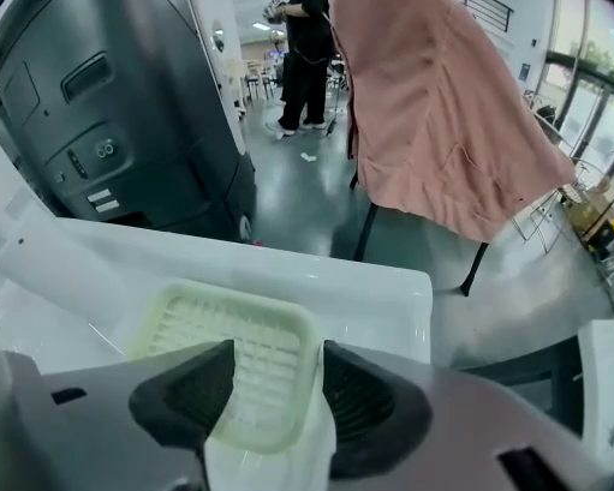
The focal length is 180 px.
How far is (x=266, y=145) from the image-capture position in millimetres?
1382

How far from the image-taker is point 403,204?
1.502ft

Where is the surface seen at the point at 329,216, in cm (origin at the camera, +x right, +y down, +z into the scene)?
(12.0, -15.0, 94.3)

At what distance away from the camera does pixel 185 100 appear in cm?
29.1

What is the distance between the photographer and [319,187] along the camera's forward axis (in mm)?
1071

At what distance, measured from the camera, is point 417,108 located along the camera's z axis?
291 millimetres

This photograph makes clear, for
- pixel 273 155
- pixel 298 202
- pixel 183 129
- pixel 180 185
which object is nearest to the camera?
pixel 183 129

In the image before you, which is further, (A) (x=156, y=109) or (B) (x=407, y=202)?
(B) (x=407, y=202)

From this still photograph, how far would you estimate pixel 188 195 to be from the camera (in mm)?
405

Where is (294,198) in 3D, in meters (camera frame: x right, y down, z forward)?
(-0.065, -0.266, 1.009)

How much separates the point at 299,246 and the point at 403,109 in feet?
2.088

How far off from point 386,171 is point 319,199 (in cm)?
60.5

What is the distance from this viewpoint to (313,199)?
39.72 inches

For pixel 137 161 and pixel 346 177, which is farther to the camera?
pixel 346 177

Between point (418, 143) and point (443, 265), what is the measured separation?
0.748 meters

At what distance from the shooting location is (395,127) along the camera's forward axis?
364 millimetres

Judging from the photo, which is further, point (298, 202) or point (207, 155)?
point (298, 202)

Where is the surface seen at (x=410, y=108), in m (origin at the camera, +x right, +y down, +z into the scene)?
(0.219, -0.277, 0.305)

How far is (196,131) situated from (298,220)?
630mm

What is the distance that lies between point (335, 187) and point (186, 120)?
894 mm

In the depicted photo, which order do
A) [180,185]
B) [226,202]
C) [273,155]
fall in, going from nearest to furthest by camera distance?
1. [180,185]
2. [226,202]
3. [273,155]

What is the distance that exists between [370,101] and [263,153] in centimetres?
110.3

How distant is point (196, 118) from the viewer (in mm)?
339
